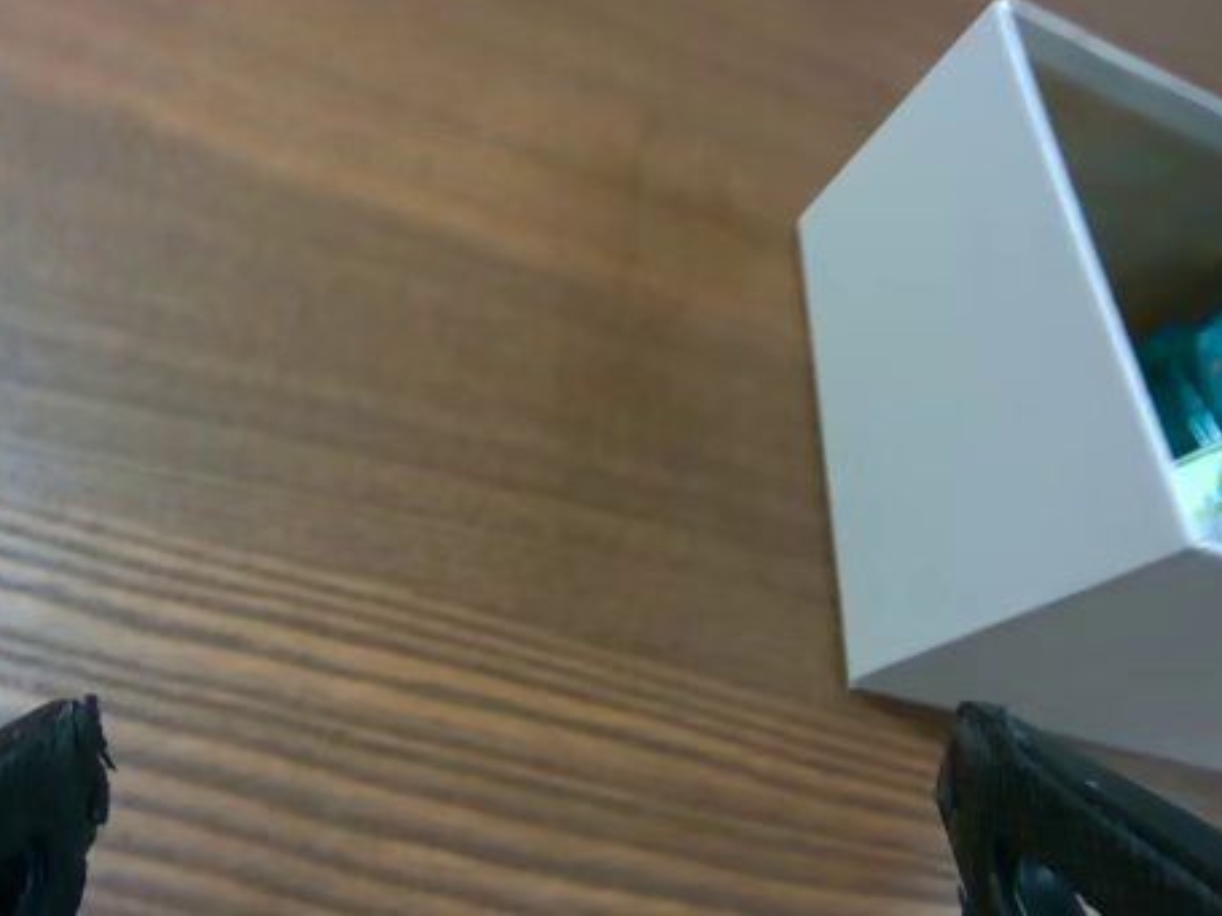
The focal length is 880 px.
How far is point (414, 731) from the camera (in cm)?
19.4
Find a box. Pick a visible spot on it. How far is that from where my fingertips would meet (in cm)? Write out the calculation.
Where the fingertips would meet: pixel (521, 743), depth ≈ 9.5 cm
Box: pixel (1019, 229), depth ≈ 22.2 cm
Forward = object depth − fingertip depth = 22.2 − 9.5 = 12.7 cm
Right of the fingertips ≈ 12.6 cm
Down from the fingertips ≈ -8.6 cm
Straight-line distance = √(forward² + right² + down²) = √(12.7² + 12.6² + (-8.6)²) = 19.8 cm
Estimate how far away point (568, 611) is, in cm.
22.3
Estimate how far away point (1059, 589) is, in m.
0.182
